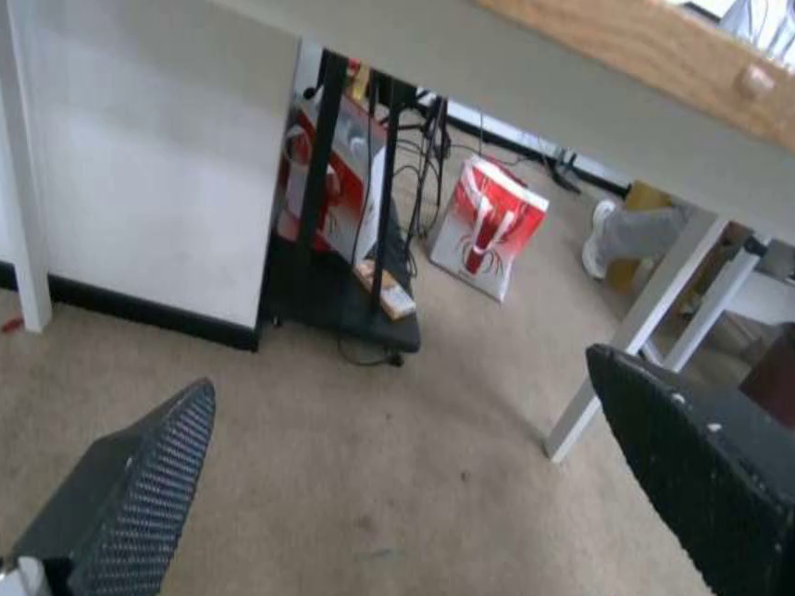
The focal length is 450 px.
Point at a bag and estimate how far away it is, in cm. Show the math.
Pixel: (490, 217)
Edges: (446, 206), (525, 245)
Size in the image = sqrt((525 - 446)**2 + (245 - 206)**2) = 88 px
Real size ~ 27.0 cm
Depth = focal length * real size / size in the image = 450 * 27.0 / 88 = 138.1 cm
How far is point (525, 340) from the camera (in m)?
1.452
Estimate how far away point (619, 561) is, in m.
0.989
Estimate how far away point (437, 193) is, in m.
1.951
